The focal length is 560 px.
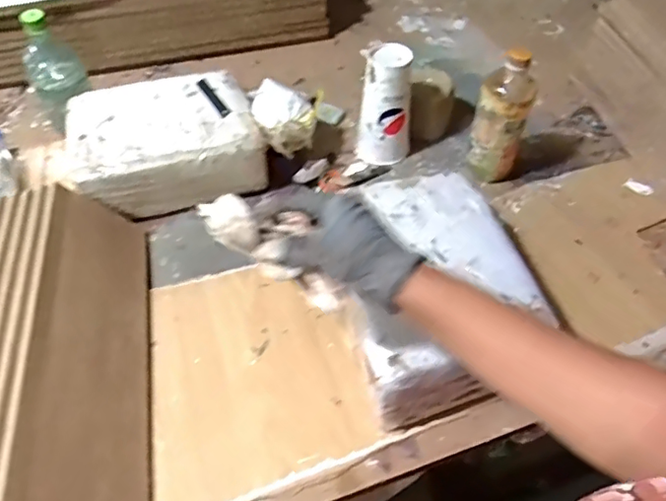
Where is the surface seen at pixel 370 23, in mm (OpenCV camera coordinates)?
(80, -478, 1184)

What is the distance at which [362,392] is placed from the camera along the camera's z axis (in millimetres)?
613

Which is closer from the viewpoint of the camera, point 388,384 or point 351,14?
point 388,384

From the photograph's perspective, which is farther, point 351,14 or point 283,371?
point 351,14

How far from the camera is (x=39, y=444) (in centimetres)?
48.5

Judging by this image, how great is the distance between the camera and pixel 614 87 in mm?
923

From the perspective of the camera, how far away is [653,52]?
839 mm

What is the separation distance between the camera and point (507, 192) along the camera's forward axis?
0.863 meters

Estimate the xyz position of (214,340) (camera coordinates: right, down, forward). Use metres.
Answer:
(-0.144, 0.109, 0.680)

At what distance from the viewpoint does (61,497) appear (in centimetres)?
47.0

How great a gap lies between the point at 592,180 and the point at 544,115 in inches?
6.61

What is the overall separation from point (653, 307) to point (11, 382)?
2.408 feet

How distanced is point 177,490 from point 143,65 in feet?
2.706

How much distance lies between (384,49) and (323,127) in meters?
0.181

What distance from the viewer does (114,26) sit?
1034 mm

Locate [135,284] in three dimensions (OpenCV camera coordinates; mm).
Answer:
(-255, 44, 727)

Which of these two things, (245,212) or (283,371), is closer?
(245,212)

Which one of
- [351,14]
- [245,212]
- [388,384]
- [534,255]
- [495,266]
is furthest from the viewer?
[351,14]

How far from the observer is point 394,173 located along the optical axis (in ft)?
2.972

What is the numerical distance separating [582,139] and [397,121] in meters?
0.326

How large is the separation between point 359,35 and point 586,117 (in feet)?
1.564

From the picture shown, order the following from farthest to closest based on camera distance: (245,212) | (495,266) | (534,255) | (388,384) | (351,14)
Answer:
(351,14), (534,255), (495,266), (388,384), (245,212)

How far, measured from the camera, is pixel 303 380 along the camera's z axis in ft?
2.076
